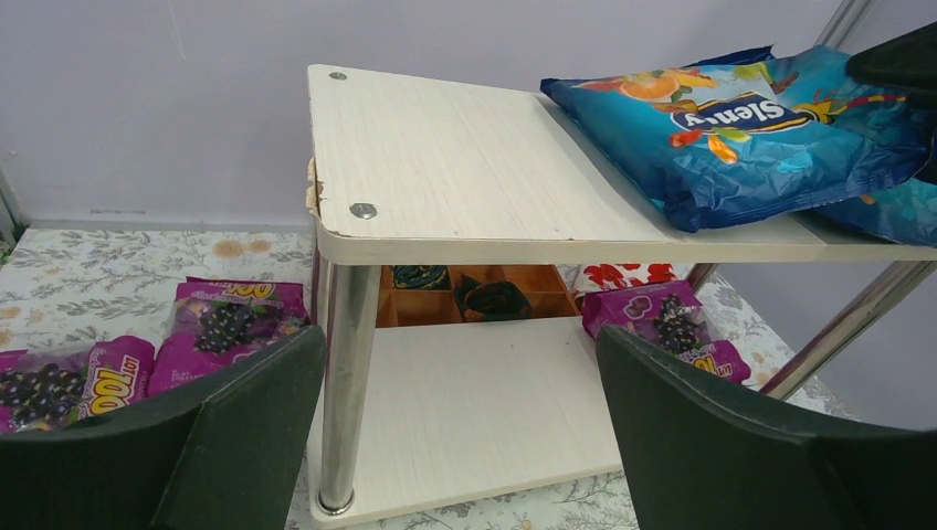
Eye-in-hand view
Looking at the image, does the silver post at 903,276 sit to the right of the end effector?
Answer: Yes
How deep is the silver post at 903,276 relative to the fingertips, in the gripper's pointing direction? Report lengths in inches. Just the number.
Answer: 6.6
